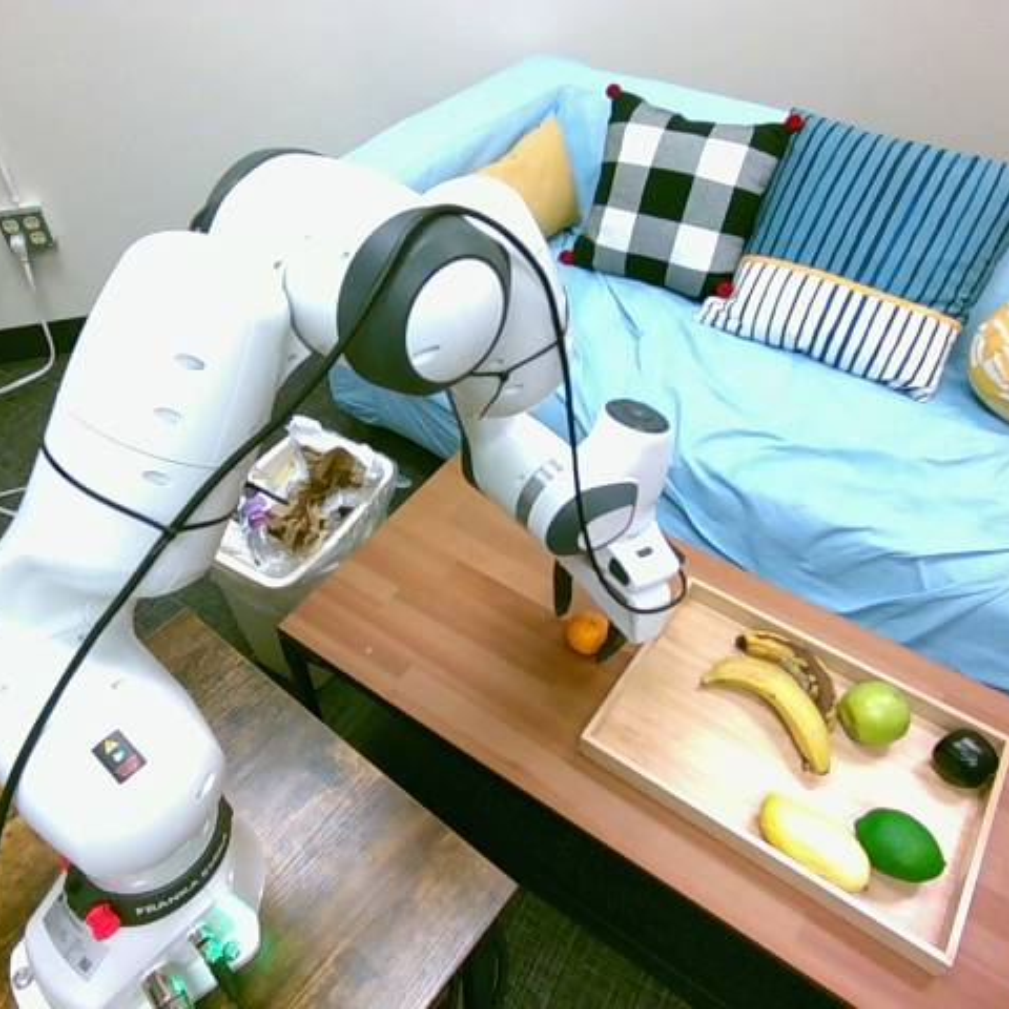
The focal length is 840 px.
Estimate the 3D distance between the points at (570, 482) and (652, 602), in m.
0.19
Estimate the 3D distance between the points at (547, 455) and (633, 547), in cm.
15.7
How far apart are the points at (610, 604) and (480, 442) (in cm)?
27.2
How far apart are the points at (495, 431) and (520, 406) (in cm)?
19.9
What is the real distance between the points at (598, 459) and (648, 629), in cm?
22.9
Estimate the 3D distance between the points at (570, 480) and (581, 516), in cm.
3.8
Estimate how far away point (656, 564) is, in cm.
91.2
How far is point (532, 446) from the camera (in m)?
0.86
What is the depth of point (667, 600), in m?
0.93
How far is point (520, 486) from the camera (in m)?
0.84
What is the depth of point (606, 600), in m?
0.98
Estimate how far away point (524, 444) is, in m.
0.86
